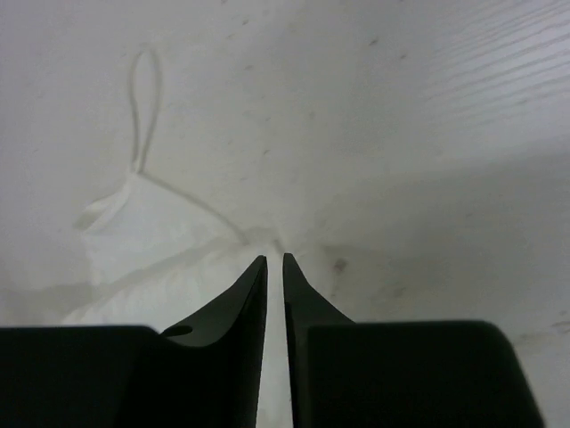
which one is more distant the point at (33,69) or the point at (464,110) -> the point at (33,69)
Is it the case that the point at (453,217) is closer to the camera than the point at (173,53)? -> yes
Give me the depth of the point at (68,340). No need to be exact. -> 3 cm
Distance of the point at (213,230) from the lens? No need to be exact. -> 23 cm
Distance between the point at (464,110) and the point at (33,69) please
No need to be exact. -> 38 cm
